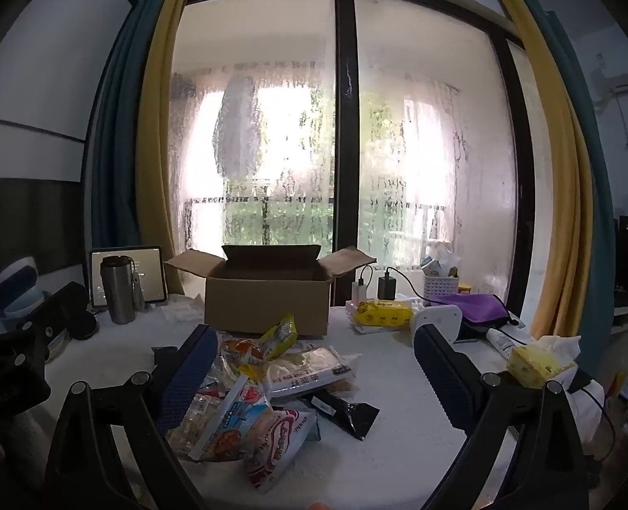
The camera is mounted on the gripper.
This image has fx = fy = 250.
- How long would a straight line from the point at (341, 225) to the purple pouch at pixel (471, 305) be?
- 45.5cm
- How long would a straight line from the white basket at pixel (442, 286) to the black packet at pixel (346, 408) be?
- 44.9cm
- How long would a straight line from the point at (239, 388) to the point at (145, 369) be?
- 23.7cm
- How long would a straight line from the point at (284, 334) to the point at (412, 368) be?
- 24.0cm
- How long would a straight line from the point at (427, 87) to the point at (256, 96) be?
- 63.4cm
